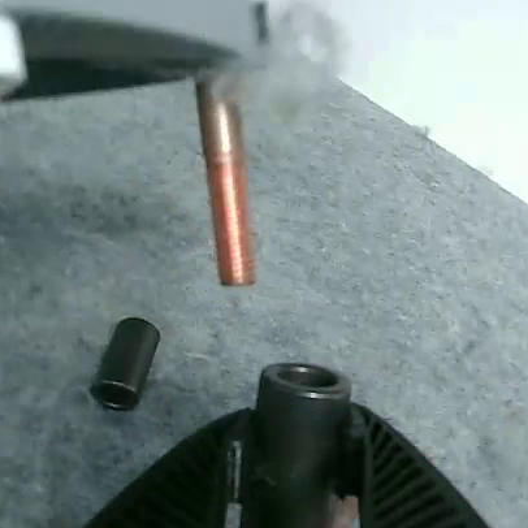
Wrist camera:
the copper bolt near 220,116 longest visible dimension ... 4 centimetres.
